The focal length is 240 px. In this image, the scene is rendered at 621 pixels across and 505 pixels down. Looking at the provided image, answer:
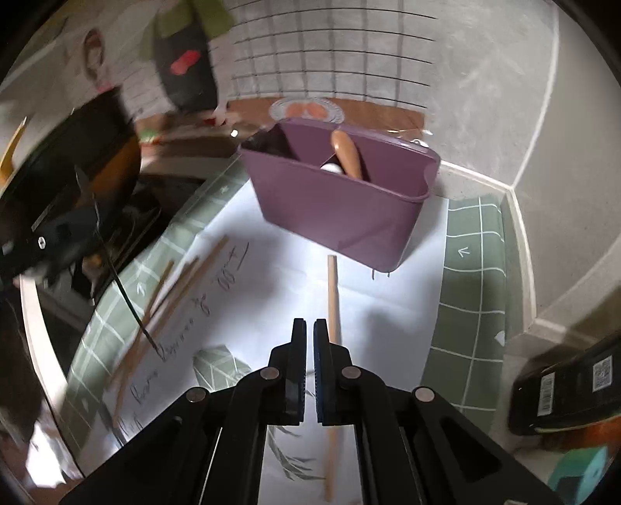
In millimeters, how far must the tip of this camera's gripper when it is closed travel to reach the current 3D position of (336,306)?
102

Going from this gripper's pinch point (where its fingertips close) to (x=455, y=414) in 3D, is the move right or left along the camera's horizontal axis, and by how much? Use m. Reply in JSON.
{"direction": "right", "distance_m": 0.042}

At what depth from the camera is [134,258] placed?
28.7cm

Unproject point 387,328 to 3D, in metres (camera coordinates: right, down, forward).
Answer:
(0.072, 0.060, 0.211)

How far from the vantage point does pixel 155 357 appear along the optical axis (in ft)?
0.674

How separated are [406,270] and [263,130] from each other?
0.735ft

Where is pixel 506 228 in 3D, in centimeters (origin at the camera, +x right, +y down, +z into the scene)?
(24.5, -4.4, 22.1)

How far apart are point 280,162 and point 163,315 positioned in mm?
211

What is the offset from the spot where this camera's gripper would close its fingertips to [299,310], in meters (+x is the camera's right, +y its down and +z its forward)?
(-0.012, 0.009, 0.100)

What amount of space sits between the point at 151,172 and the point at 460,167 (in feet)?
2.018

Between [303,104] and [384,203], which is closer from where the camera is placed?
[384,203]

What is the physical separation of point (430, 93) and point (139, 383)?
1.517 feet

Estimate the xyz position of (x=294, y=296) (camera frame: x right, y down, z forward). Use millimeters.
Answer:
(-15, 33, 238)

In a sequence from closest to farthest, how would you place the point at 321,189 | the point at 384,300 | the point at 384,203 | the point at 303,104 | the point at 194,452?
the point at 194,452, the point at 384,203, the point at 321,189, the point at 384,300, the point at 303,104

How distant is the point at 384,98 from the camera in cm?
23.6

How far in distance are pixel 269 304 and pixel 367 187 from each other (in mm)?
145

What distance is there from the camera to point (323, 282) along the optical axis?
0.244 meters

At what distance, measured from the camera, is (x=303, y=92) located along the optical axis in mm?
270

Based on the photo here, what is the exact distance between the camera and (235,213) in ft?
1.031

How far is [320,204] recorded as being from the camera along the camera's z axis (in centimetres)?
21.6

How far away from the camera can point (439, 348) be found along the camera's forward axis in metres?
0.192

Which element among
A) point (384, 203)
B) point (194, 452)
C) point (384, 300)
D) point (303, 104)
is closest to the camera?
point (194, 452)

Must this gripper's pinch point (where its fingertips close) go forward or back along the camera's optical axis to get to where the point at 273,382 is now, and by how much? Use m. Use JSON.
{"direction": "back", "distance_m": 0.059}

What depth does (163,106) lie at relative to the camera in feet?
1.189

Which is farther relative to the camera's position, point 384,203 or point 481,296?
point 481,296

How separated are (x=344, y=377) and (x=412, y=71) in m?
0.304

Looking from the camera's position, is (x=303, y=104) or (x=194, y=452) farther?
(x=303, y=104)
